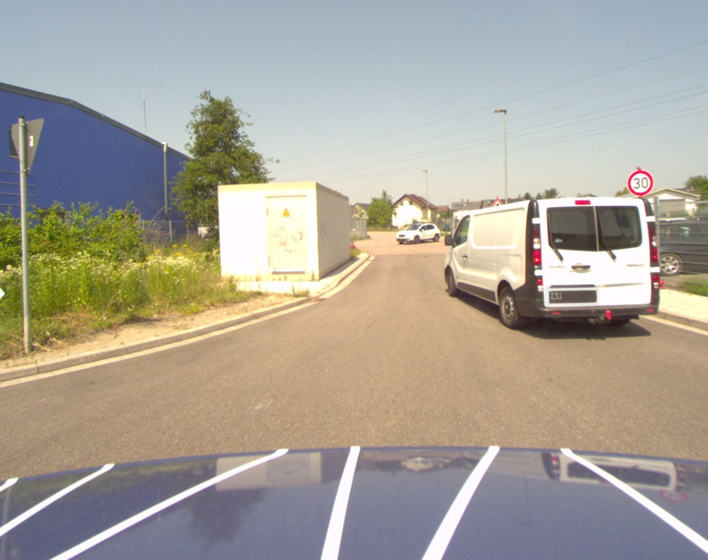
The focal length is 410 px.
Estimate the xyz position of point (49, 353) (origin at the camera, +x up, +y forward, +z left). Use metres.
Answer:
(-1.00, 5.90, 4.27)

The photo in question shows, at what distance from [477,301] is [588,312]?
2685 mm

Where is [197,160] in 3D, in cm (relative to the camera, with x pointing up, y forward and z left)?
(720, 2409, 940)

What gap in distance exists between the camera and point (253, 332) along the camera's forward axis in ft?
24.2

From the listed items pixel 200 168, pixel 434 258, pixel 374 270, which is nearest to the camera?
pixel 374 270

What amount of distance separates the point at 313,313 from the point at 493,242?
411 centimetres

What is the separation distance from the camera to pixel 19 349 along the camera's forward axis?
568 cm

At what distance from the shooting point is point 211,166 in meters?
22.7

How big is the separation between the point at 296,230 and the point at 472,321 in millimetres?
6217

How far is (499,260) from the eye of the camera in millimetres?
6456

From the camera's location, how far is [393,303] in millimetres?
9637

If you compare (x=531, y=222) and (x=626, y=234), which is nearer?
(x=531, y=222)

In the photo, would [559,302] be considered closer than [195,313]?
Yes

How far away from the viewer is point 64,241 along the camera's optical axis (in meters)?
12.7

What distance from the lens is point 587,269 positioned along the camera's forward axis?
4.90 metres

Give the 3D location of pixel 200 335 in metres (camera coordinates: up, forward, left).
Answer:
(-0.89, 6.94, 2.55)

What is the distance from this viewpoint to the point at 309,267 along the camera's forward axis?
39.4ft

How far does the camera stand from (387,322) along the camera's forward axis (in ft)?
25.6

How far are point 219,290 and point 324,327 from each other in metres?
3.67

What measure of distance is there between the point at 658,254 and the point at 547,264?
178 centimetres

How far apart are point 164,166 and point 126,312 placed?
20.4 metres

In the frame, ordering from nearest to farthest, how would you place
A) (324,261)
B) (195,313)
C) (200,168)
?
(195,313) < (324,261) < (200,168)

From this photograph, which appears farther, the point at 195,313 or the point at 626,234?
the point at 195,313
